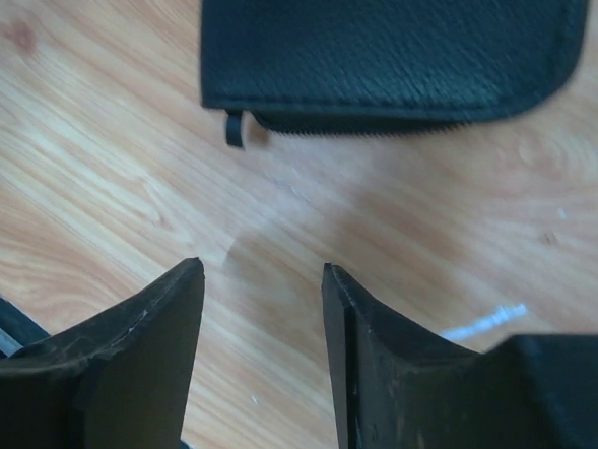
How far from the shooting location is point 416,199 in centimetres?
14.1

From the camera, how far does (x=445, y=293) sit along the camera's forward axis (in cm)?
14.3

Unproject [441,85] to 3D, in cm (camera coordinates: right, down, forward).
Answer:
(3.9, -3.8, 12.0)

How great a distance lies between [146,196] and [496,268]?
128 mm

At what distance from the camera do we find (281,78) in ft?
0.427

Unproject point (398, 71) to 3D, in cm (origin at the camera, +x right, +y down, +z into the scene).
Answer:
(2.8, -4.3, 12.2)

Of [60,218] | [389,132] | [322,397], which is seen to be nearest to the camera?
[389,132]

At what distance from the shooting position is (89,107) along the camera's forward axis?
17.2 cm

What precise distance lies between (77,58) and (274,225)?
10.6 cm

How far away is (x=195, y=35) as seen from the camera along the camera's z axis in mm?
154

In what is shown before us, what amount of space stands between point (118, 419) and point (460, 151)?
0.381ft

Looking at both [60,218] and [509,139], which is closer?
[509,139]

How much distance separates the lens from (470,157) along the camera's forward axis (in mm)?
135

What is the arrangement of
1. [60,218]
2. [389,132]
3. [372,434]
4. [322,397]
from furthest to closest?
[60,218] > [322,397] > [389,132] > [372,434]

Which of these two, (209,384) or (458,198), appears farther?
(209,384)

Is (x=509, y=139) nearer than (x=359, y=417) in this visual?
No

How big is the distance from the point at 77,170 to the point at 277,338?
108 millimetres

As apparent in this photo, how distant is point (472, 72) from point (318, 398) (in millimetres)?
120

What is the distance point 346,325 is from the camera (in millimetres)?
97

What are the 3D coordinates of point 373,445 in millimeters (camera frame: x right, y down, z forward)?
(12, 37, 74)

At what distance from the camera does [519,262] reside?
13.6cm

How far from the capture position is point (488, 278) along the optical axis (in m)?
0.139

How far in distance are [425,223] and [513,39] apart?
57 mm
